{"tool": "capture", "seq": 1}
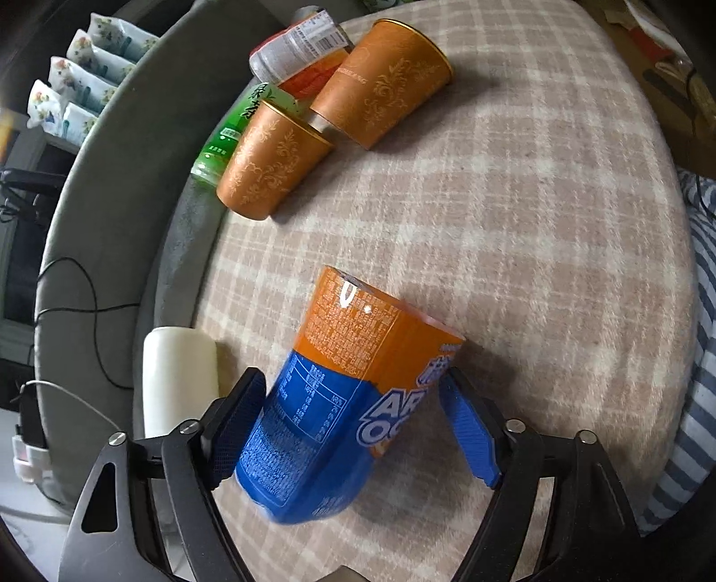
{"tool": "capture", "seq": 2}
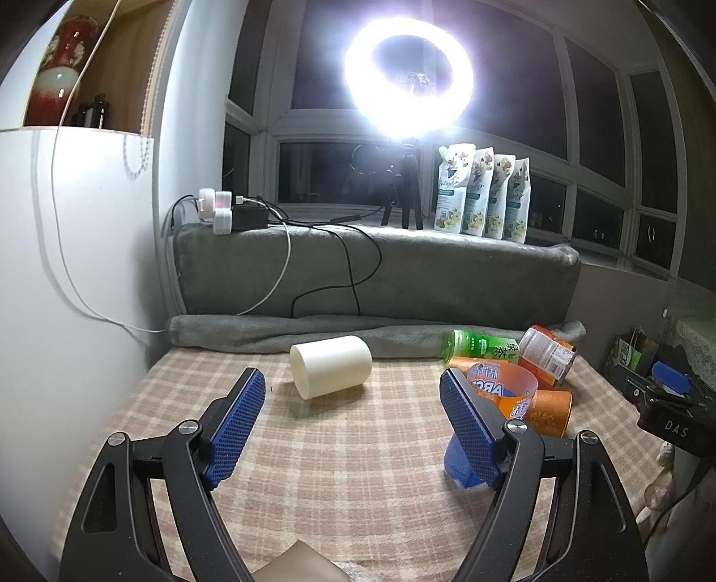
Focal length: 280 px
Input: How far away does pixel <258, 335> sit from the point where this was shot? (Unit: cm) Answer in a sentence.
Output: Pixel <258, 335> sits about 44.4 cm away.
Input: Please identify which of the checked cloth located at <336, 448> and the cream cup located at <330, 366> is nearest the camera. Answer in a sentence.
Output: It looks like the checked cloth is nearer.
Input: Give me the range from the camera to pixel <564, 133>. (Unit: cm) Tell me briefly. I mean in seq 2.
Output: Approximately 102.1 cm.
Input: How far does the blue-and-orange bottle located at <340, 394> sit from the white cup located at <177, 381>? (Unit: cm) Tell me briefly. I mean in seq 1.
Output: Around 16.4 cm.
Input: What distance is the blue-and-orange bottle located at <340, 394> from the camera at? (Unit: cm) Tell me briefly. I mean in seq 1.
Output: About 8.6 cm from the camera.
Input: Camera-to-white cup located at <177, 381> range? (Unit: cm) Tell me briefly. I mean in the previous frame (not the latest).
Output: Approximately 17.7 cm.
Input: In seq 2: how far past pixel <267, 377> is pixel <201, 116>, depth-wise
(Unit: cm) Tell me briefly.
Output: Roughly 10.1 cm.
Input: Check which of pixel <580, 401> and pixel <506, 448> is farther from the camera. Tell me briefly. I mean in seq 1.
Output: pixel <580, 401>
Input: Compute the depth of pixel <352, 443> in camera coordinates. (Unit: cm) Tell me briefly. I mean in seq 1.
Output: 8.9 cm.
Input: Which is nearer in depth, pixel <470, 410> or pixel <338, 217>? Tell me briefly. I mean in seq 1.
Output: Pixel <470, 410>, by the look of it.
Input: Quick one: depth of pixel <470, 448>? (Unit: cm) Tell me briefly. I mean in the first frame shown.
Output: Around 7.8 cm.
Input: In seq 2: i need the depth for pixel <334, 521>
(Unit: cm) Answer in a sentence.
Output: I'd say 19.0 cm.
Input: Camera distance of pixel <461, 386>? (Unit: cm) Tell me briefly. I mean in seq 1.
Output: Roughly 9.7 cm.
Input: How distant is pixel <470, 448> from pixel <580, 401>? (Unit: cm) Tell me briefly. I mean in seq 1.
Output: About 6.5 cm.
